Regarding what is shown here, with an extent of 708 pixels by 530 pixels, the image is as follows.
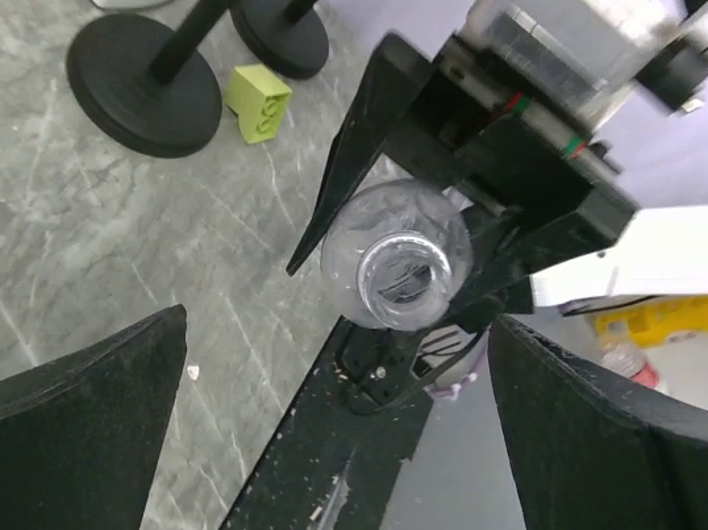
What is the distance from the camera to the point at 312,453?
374mm

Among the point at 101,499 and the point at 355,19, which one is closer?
the point at 101,499

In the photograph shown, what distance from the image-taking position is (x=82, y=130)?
331 millimetres

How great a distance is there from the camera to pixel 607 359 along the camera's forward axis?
2.498 feet

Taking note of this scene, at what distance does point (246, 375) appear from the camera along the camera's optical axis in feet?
1.179

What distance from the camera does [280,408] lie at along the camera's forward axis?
370 mm

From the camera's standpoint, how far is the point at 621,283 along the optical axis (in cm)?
35.7

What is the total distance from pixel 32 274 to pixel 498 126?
10.18 inches

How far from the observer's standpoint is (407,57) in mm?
167

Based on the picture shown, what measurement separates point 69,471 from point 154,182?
0.294 meters

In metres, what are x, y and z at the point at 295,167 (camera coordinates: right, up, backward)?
(-0.052, 0.086, -0.455)

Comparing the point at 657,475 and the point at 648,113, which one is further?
the point at 648,113

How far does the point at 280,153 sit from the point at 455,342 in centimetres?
24.6

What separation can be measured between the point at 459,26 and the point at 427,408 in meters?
0.418

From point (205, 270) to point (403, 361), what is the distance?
19.6 cm

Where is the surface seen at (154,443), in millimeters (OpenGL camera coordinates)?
(-50, -45, -128)

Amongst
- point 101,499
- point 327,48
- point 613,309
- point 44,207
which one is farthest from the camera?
point 613,309

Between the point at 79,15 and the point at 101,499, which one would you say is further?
the point at 79,15

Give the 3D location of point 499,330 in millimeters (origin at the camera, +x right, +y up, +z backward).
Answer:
(40, -18, -140)

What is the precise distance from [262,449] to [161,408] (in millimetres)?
236

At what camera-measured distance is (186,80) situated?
14.96 inches

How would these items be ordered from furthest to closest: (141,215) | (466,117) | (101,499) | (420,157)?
(141,215) > (420,157) > (466,117) > (101,499)

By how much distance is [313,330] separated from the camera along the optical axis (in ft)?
1.357
